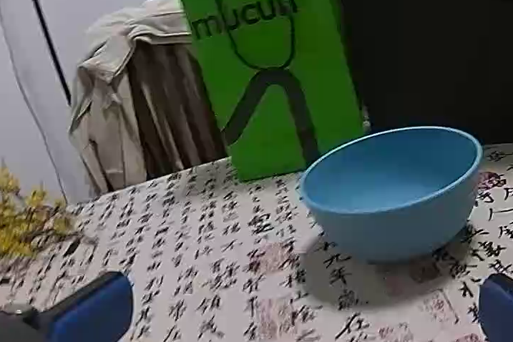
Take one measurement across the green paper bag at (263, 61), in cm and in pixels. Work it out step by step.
Actual size ≈ 17.5 cm
Endpoints: (204, 78), (341, 40)
Size in the image = √((341 − 204)² + (78 − 40)²) = 142 px
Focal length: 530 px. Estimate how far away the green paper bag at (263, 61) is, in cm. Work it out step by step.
Distance from the camera = focal length × actual size ÷ size in the image = 530 × 17.5 ÷ 142 = 65.3 cm
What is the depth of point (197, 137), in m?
1.433
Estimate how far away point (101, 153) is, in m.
1.376
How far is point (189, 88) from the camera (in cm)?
138.8
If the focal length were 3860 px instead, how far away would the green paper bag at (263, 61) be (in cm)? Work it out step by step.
Distance from the camera = focal length × actual size ÷ size in the image = 3860 × 17.5 ÷ 142 = 475.7 cm
